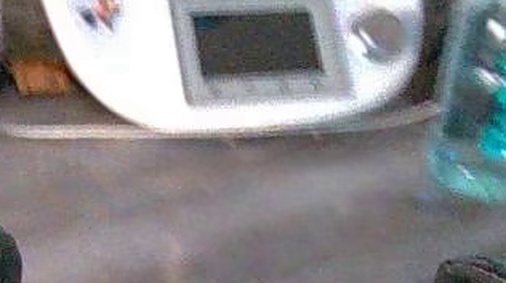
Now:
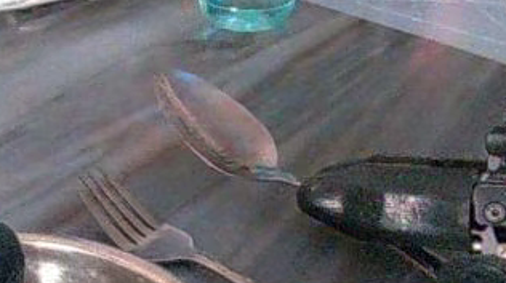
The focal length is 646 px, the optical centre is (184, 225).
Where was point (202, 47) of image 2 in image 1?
[425, 208]
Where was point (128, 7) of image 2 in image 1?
[352, 150]
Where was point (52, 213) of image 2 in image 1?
out of view
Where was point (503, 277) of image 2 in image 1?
on the gripper
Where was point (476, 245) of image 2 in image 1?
out of view
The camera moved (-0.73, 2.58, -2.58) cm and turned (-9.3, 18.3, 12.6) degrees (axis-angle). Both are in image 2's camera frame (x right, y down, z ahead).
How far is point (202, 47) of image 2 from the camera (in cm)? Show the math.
Match in image 1: (425, 208)
Lens distortion: small
Corrected for the turn = (425, 208) rotated by (9.3, -18.3, -12.6) degrees = (192, 78)
Disparity in y = 78 - 47 = 31 px
Pixels from centre = 78 - 225 = -147 px
Depth = (focal length * move down - pixels from centre * move ahead) / disparity = (646 * 2.58 - (-147) * (-2.58)) / 31 = (1666.68 - 379.26) / 31 = 1287.42 / 31 = 41.5 cm
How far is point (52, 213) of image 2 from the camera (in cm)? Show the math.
Match in image 1: out of view, so can't triangulate
Depth: about 26.9 cm
